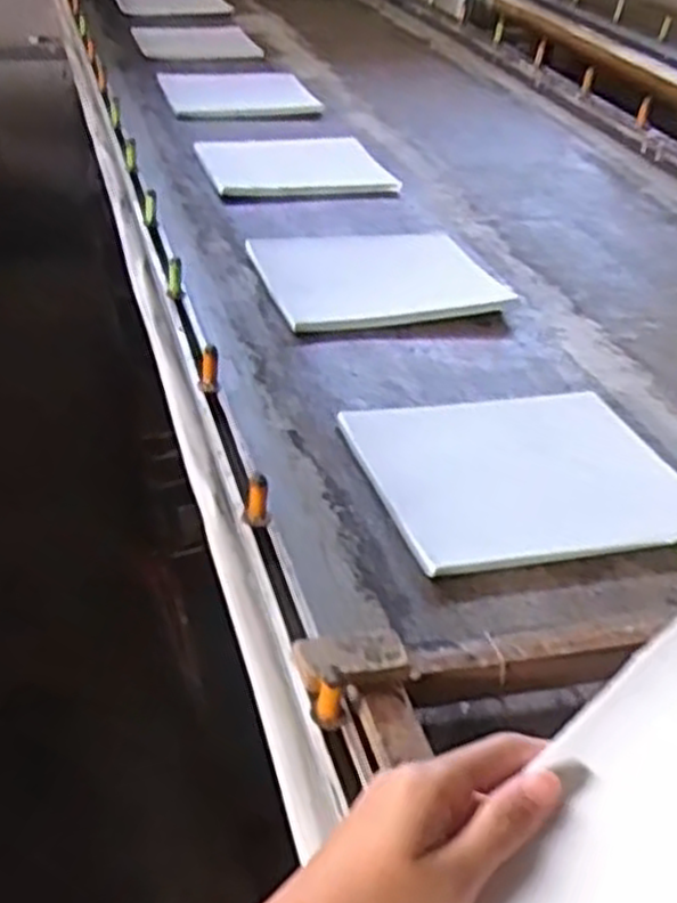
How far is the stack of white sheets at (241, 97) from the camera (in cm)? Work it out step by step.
Edges: (163, 94), (314, 95)
Actual size: about 28.8 cm
Size in the image = sqrt((314 - 163)^2 + (95 - 94)^2) = 151 px
Focal length: about 880 px
Depth = focal length * actual size / size in the image = 880 * 28.8 / 151 = 167.8 cm
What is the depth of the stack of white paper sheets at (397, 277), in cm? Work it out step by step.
Edges: (270, 297), (509, 287)
Actual size: about 30.0 cm
Size in the image = sqrt((509 - 270)^2 + (297 - 287)^2) = 239 px
Depth = focal length * actual size / size in the image = 880 * 30.0 / 239 = 110.5 cm
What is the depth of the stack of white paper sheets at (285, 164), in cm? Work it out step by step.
Edges: (205, 171), (381, 165)
Actual size: about 27.7 cm
Size in the image = sqrt((381 - 205)^2 + (171 - 165)^2) = 176 px
Depth = focal length * actual size / size in the image = 880 * 27.7 / 176 = 138.5 cm
